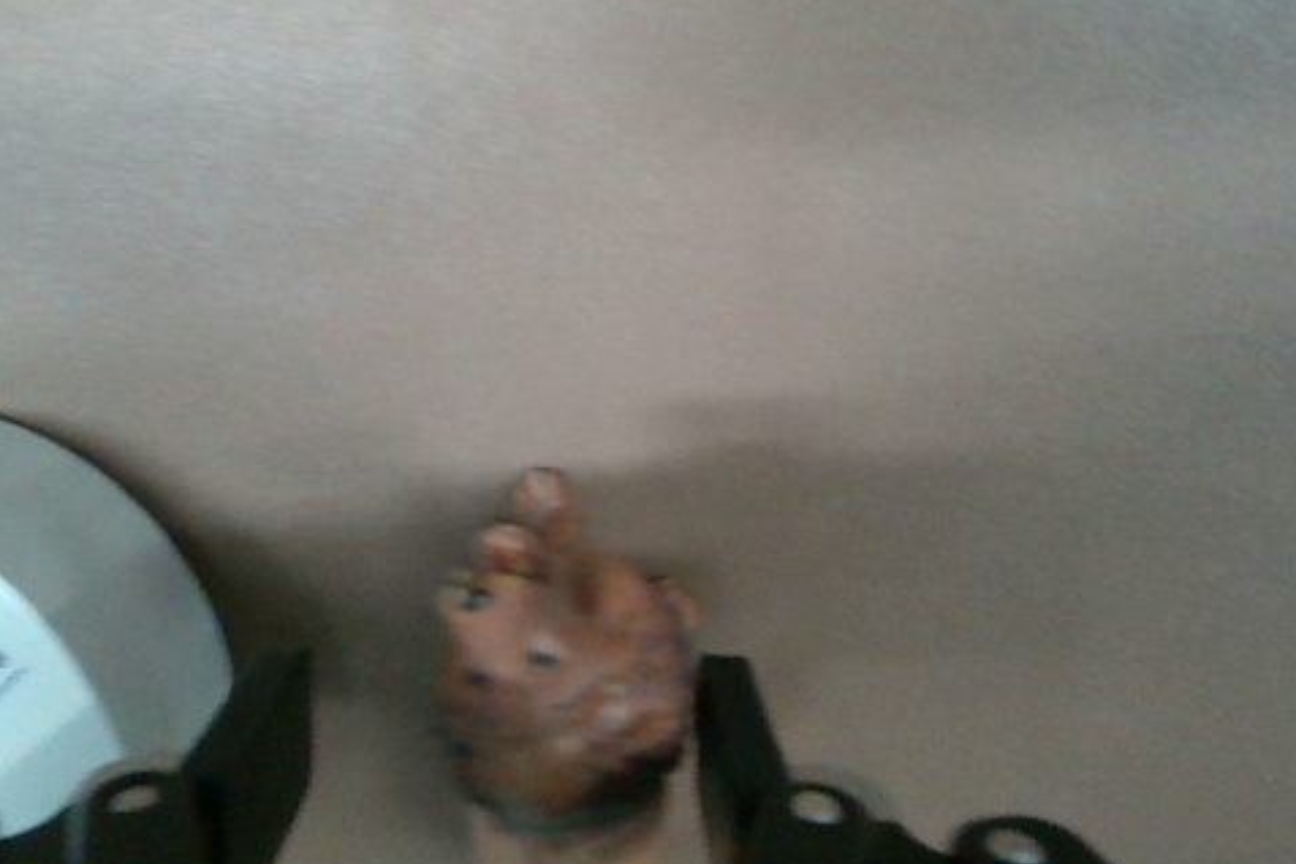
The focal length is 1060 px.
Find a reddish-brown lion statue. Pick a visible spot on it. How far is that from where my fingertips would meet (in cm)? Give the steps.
Where the fingertips would meet: pixel (502, 746), depth ≈ 16.4 cm
Reddish-brown lion statue: pixel (563, 677), depth ≈ 12.5 cm
Ahead = object depth − fingertip depth = 12.5 − 16.4 = -3.9 cm
Right of the fingertips ≈ 1.0 cm
Down from the fingertips ≈ -2.3 cm
Total distance = √(ahead² + right² + down²) = √((-3.9)² + 1.0² + (-2.3)²) = 4.6 cm
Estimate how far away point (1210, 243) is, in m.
0.160
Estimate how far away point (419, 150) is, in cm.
17.5
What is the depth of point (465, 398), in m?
0.186
